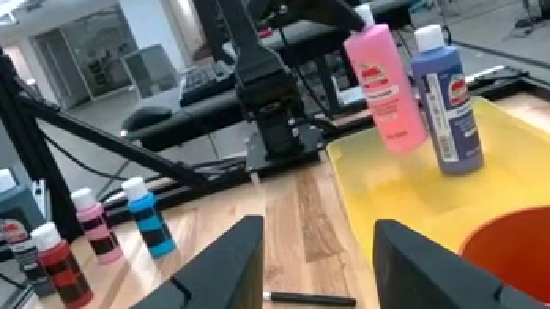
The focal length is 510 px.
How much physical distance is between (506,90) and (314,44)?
48.2 cm

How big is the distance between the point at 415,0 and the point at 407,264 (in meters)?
1.187

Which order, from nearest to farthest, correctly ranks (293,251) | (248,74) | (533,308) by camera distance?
1. (533,308)
2. (293,251)
3. (248,74)

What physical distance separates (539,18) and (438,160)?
4930 millimetres

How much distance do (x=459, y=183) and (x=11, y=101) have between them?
24.40 inches

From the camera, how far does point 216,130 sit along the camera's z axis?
1.152 metres

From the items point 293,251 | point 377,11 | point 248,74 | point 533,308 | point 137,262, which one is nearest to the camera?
point 533,308

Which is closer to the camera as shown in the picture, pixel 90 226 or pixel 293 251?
pixel 293 251

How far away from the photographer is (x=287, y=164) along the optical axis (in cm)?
78.9

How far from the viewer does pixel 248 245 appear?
0.289 feet

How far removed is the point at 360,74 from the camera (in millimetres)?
546

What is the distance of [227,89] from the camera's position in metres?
1.243

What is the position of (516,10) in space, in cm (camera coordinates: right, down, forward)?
(252.4, -150.9, 534.4)

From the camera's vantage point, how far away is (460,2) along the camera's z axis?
5.753 metres

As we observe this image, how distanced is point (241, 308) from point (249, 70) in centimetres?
67.6

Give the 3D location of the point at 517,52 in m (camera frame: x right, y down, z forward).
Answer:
(1.926, -0.807, 4.056)

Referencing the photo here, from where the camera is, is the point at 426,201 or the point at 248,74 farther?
the point at 248,74

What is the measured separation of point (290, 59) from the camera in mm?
1132

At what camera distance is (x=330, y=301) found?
0.429m

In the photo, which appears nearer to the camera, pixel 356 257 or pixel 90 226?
pixel 356 257

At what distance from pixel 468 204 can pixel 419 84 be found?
13.2 cm

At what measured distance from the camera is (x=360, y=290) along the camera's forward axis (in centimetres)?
43.4

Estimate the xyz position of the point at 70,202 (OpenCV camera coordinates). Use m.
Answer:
(-0.320, 0.075, 0.800)
